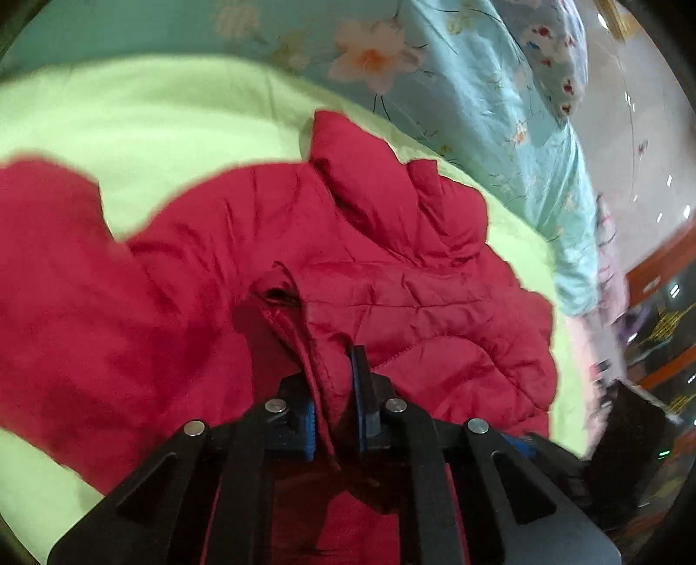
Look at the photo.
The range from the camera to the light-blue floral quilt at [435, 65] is 22.0 centimetres.
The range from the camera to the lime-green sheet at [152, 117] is 16.5 centimetres.
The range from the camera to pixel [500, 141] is 34.9 centimetres.
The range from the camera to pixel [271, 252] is 15.0 centimetres.
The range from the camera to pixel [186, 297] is 10.0 centimetres.
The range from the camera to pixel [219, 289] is 11.7 centimetres.
